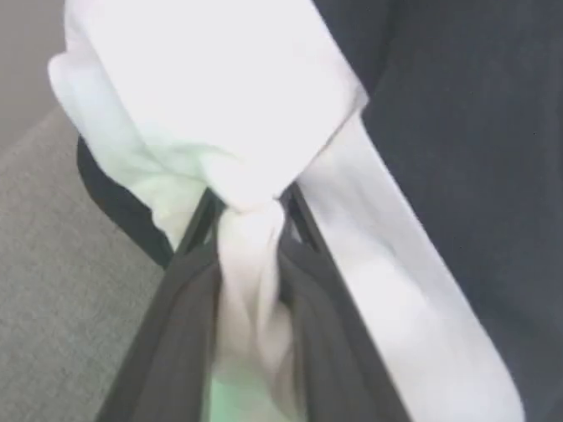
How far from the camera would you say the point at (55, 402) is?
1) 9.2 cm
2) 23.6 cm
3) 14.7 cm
3) 14.7 cm
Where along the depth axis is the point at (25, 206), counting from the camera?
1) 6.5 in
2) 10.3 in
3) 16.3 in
1) 6.5 in
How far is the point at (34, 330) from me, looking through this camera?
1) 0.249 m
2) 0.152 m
2) 0.152 m
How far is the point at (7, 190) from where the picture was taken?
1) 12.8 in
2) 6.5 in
2) 6.5 in
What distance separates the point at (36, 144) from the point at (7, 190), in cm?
2.4 cm.
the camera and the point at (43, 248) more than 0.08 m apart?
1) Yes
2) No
1) Yes
